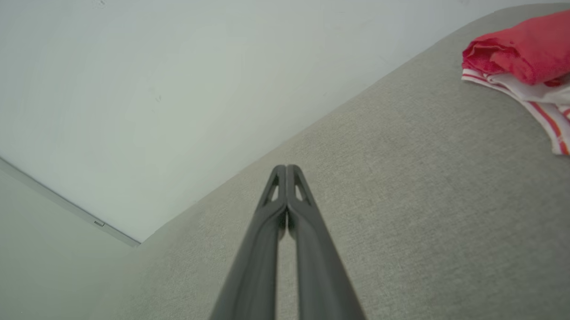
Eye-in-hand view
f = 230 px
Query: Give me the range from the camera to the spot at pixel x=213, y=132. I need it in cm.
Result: 69.4 centimetres
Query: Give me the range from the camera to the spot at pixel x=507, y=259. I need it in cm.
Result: 13.9 centimetres
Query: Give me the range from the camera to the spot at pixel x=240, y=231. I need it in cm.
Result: 33.7 centimetres
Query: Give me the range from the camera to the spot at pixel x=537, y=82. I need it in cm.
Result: 16.1 centimetres
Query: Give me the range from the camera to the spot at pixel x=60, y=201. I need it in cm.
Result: 88.5 centimetres
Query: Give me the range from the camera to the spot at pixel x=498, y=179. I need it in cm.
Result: 17.2 centimetres
